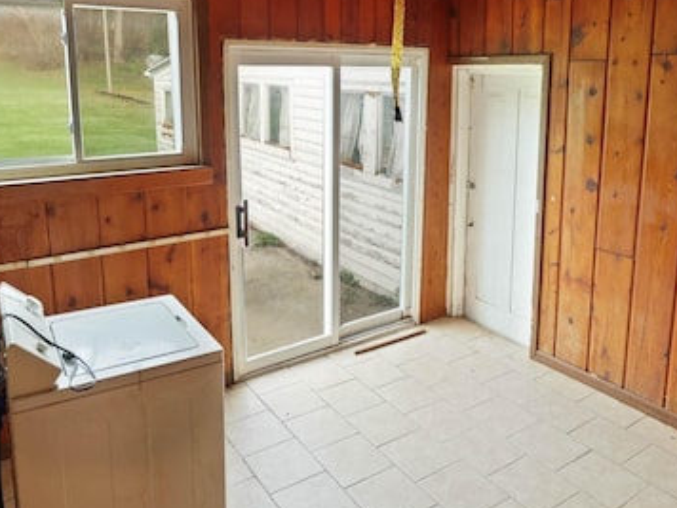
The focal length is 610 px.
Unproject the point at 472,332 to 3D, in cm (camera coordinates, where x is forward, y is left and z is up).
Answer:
(454, -98, -56)

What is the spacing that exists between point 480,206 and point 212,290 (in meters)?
2.06

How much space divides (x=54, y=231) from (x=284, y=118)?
10.0ft

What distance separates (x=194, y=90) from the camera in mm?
3203

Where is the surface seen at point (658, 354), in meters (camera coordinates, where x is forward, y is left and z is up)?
(3.40, -1.75, -0.54)

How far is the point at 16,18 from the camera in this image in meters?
2.75

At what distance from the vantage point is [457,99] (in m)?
4.31

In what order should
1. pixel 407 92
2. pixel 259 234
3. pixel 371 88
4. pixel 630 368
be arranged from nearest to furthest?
pixel 630 368, pixel 407 92, pixel 371 88, pixel 259 234

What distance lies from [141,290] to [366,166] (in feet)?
8.29

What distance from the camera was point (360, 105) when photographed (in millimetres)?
5198

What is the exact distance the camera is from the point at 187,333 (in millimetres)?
2277

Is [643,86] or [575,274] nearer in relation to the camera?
[643,86]

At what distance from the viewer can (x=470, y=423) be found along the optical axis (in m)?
3.42

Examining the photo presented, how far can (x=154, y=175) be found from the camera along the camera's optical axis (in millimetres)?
3141

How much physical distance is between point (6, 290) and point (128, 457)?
2.38 ft

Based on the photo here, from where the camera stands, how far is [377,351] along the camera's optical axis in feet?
13.9

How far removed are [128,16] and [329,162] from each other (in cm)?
151

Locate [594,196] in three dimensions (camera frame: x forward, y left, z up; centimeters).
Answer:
(355, -149, 34)

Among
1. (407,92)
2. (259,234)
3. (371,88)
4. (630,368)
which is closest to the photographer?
(630,368)

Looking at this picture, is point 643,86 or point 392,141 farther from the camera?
point 392,141

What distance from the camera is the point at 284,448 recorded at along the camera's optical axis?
3.21m

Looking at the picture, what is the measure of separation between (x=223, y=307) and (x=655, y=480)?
7.82ft
